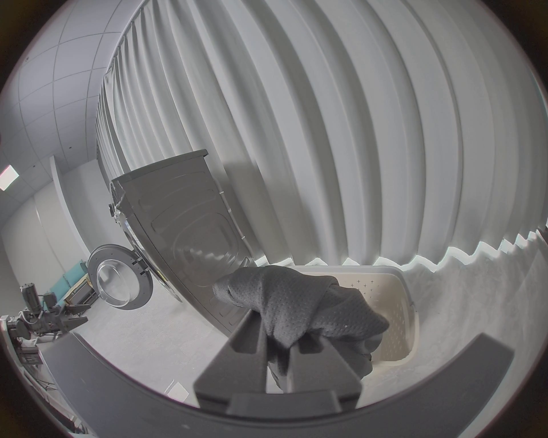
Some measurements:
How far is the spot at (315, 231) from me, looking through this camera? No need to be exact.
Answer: 80 cm
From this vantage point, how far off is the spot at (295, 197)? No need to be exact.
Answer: 76 cm
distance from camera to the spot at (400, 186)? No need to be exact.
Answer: 48 cm
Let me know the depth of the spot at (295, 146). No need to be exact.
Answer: 60 cm
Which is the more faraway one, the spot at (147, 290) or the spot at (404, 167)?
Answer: the spot at (147, 290)
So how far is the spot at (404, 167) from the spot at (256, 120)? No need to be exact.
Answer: 65 cm
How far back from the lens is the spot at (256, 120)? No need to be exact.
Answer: 59 cm
